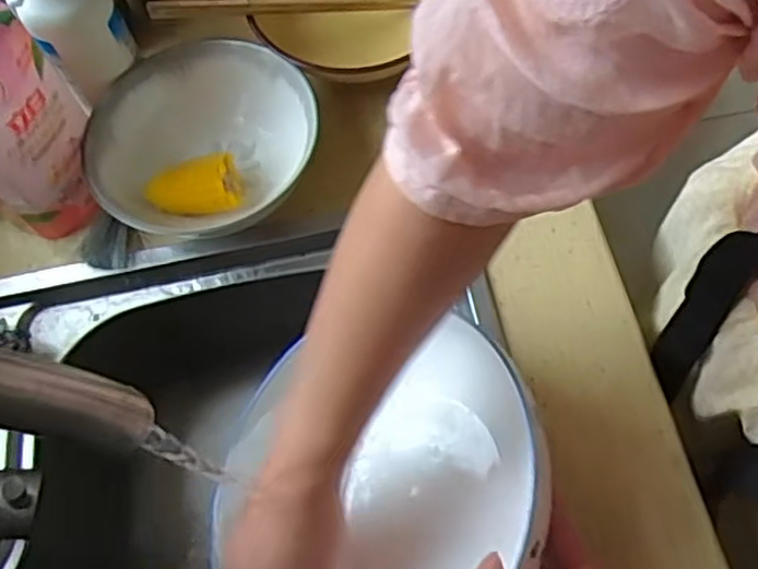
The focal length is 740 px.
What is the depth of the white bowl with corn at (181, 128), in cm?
59.0
